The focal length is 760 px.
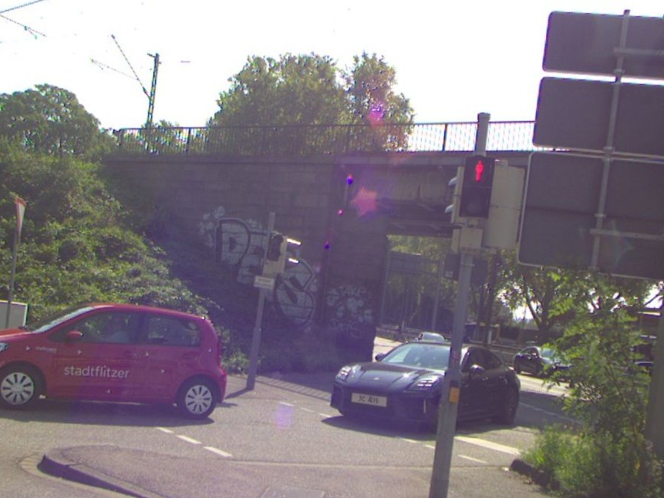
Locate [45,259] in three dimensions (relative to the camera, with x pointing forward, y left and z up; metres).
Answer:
(19.88, 7.62, -0.26)

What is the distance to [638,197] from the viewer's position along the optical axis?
8.04 m

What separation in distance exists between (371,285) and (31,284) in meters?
10.3

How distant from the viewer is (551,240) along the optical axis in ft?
26.7

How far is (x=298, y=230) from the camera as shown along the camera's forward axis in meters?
25.0

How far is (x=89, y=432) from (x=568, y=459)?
5.58 m

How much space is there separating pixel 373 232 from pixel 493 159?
17231mm

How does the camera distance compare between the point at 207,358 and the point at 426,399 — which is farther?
the point at 426,399

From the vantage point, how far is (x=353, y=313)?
947 inches

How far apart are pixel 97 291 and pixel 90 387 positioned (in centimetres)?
945

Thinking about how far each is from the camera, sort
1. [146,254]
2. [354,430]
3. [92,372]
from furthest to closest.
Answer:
[146,254] > [354,430] > [92,372]

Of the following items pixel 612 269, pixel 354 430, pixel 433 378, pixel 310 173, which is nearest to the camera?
pixel 612 269

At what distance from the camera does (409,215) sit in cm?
2633

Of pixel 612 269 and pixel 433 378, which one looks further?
pixel 433 378

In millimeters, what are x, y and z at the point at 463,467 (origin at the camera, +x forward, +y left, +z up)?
(9203, -1614, -2573)

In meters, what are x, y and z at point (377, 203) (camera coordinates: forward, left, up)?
(26.93, -1.57, 1.47)

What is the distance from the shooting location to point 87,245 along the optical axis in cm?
2119

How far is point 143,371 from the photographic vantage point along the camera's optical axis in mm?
10089

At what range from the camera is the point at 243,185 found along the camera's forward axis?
85.9ft

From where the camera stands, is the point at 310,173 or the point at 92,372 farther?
the point at 310,173

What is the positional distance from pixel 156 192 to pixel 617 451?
901 inches

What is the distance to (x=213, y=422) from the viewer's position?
1049 cm

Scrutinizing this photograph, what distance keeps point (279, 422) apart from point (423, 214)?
1560 centimetres
